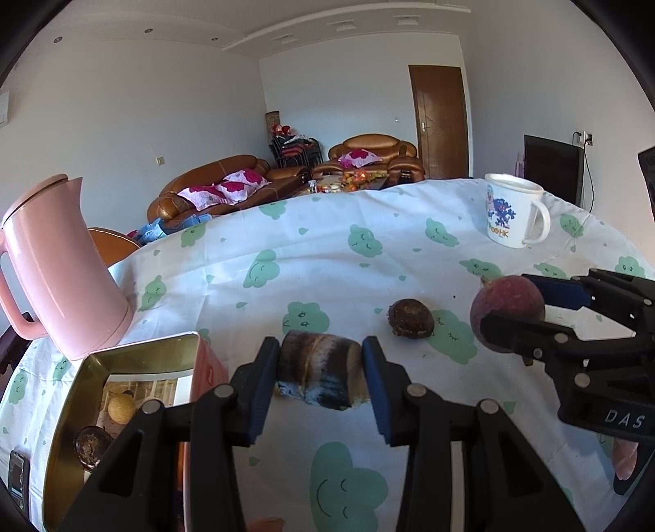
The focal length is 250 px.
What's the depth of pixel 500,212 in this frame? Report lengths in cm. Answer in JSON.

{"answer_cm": 28}

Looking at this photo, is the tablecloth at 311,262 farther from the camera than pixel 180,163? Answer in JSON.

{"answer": false}

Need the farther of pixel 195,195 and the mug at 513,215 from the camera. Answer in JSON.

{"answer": "pixel 195,195"}

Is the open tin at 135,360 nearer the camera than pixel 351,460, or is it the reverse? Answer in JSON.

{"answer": "pixel 351,460"}

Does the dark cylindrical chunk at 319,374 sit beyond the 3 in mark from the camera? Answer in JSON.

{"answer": true}

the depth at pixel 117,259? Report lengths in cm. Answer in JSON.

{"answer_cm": 88}

